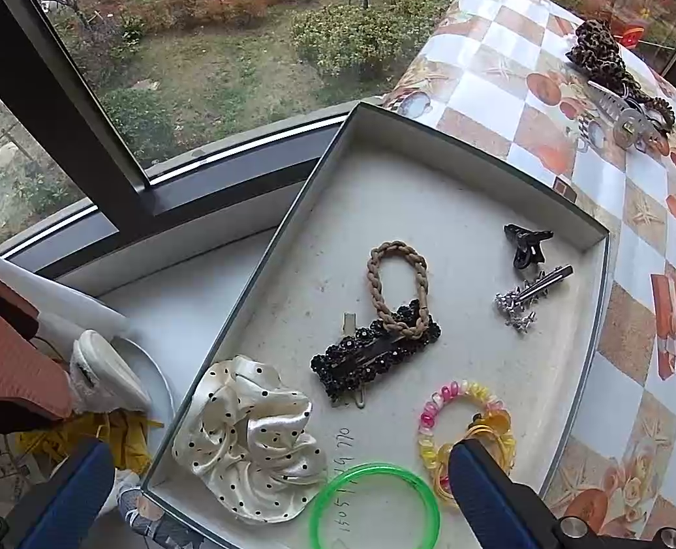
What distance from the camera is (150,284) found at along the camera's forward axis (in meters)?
0.86

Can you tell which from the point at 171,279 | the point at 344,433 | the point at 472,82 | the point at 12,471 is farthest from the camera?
the point at 171,279

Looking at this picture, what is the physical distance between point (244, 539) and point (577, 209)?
319mm

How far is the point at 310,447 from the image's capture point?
20.0cm

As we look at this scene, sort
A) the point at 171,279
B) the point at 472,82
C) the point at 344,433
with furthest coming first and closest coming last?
the point at 171,279, the point at 472,82, the point at 344,433

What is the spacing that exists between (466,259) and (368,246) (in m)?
0.07

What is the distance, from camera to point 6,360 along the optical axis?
0.29m

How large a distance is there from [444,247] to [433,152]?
74mm

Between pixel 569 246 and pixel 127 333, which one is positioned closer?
pixel 569 246

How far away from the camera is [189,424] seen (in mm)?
181

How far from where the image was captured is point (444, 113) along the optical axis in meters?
0.33

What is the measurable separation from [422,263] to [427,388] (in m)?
0.08

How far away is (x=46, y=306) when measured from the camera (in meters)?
0.54

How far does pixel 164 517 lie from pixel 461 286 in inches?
9.96

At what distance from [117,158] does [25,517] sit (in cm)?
63.8

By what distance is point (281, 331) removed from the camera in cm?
24.9

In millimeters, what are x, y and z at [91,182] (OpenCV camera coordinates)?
(-388, -162, 550)

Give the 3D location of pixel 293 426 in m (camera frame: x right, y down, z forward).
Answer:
(-0.021, 0.074, 0.185)

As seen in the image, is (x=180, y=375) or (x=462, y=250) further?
(x=180, y=375)

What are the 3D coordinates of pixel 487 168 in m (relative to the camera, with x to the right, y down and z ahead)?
(0.112, -0.080, 0.279)

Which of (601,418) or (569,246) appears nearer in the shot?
(601,418)

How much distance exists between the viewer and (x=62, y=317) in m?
0.58

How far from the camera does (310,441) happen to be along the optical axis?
7.98 inches
